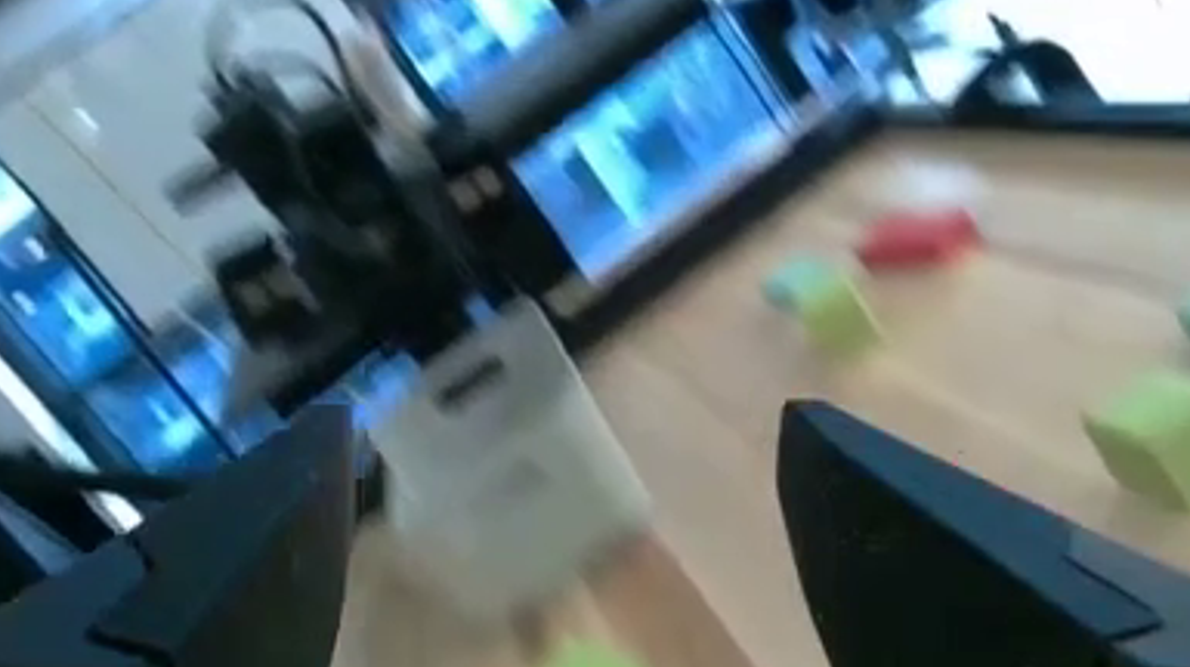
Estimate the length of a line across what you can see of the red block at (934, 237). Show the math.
Actual size: about 6.5 cm
Edge pixels: (860, 242), (977, 235)
Size in pixels = sqrt((977 - 860)^2 + (242 - 235)^2) = 117 px
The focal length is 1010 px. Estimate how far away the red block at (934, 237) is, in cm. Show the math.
Distance from the camera = focal length * actual size / size in pixels = 1010 * 6.5 / 117 = 56.1 cm
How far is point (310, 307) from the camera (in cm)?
57.9
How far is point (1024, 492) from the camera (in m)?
0.376
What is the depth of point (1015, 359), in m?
0.444
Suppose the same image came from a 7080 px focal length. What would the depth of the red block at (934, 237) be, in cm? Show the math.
Distance from the camera = focal length * actual size / size in pixels = 7080 * 6.5 / 117 = 393.3 cm
